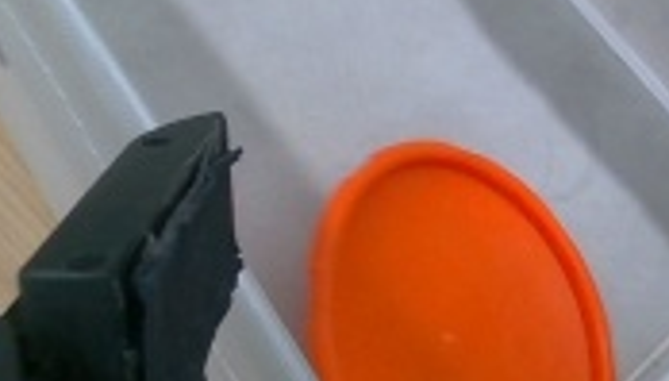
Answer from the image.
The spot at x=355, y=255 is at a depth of 32 cm.
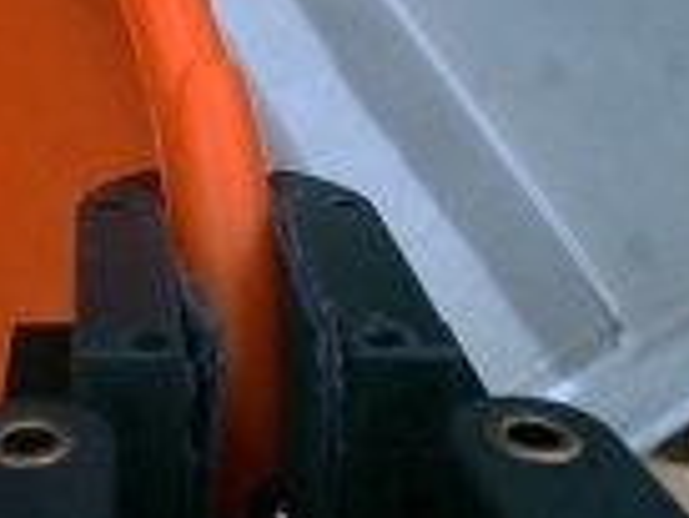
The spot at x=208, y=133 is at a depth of 10 cm.
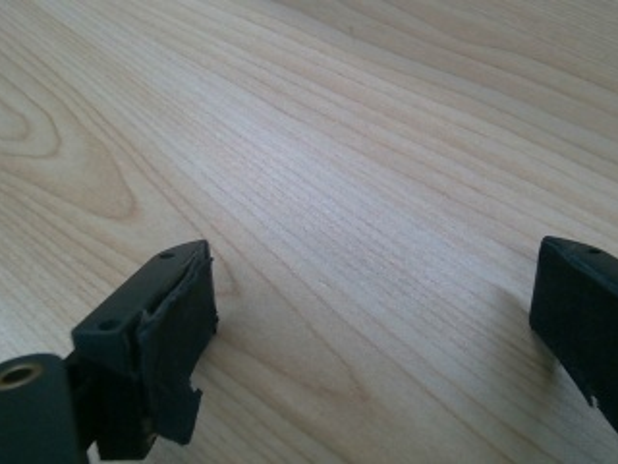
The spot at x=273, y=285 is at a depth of 11 cm.
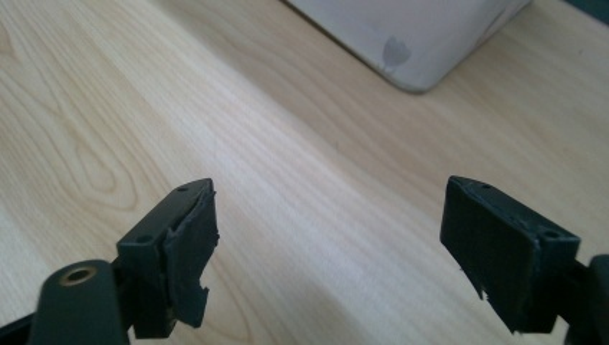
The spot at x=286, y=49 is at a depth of 21 cm.
